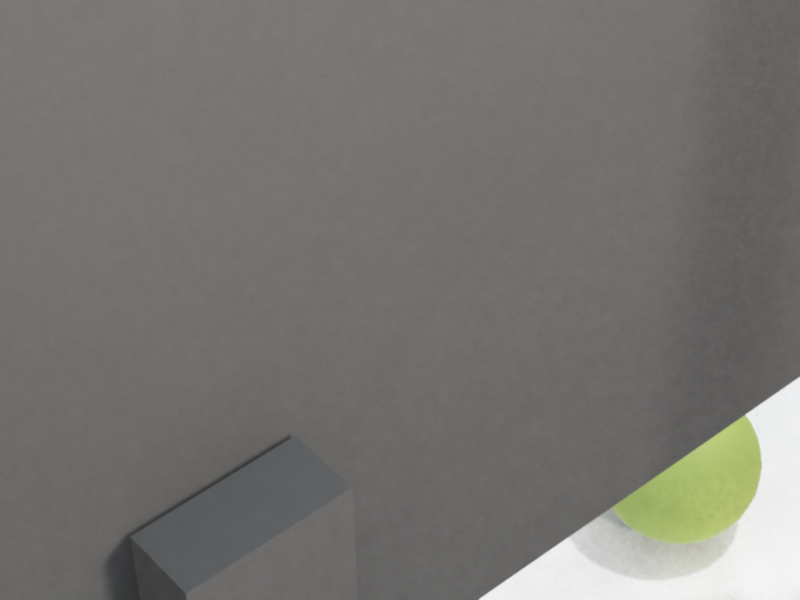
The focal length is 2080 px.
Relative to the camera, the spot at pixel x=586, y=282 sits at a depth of 0.632 metres.
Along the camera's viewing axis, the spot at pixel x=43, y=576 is 0.532 metres out.
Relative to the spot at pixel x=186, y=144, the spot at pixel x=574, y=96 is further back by 0.093 metres.
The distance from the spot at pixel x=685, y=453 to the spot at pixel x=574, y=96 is 0.204 metres.
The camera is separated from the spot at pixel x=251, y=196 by 0.507 metres.
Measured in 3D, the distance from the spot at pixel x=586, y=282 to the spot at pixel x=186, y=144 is 0.186 metres.
